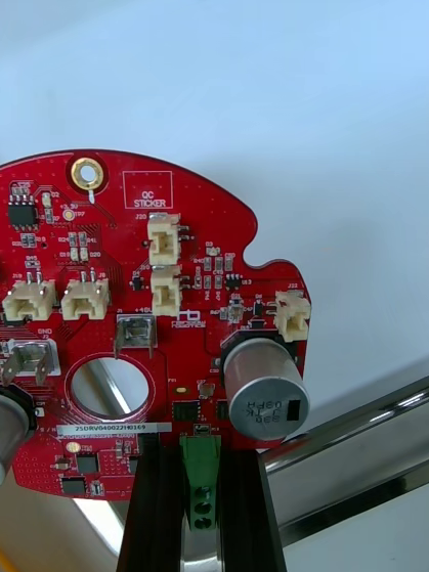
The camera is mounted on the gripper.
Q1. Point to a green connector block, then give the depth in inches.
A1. (201,481), 3.9 inches

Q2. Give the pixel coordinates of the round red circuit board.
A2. (122,304)

